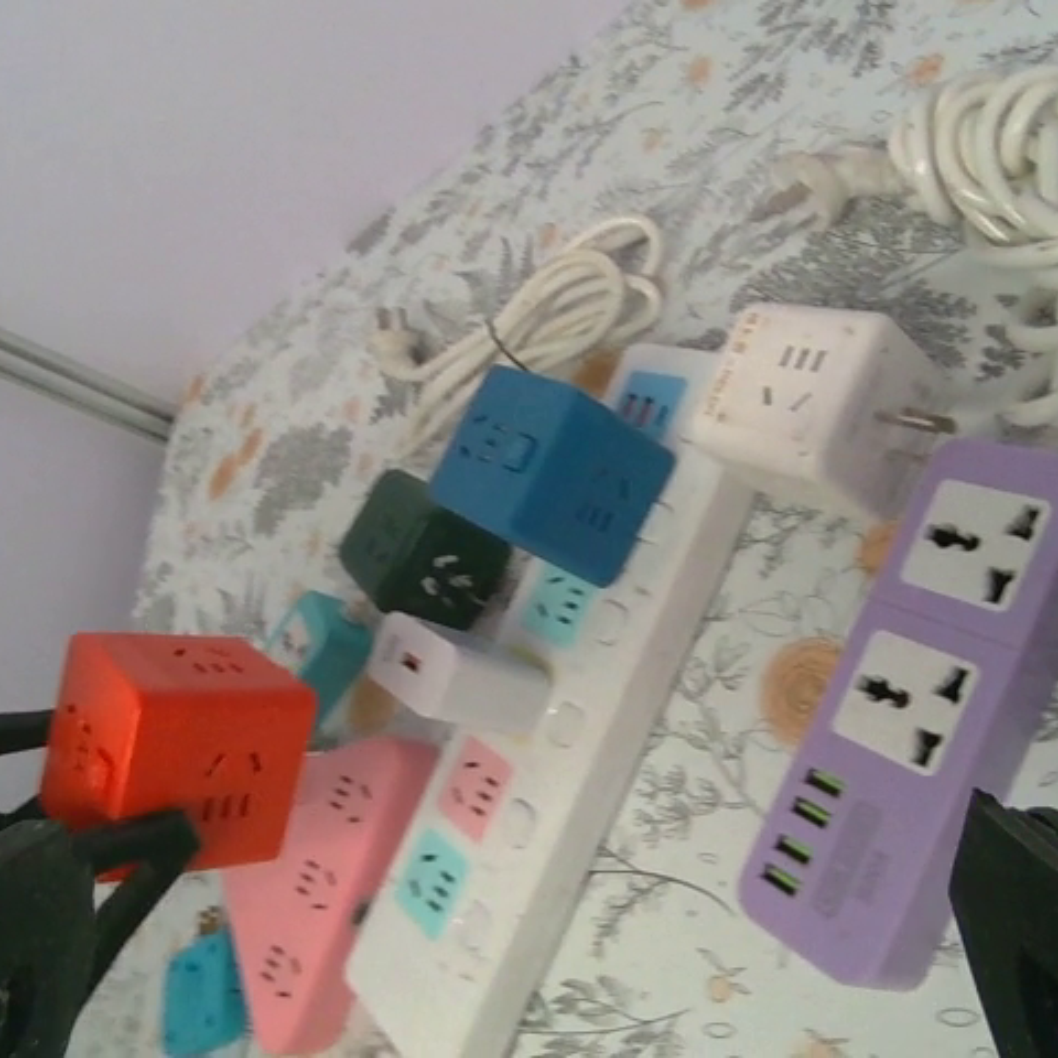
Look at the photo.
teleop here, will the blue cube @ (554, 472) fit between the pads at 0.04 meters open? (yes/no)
no

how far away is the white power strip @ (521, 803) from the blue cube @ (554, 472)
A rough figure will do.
0.13 meters

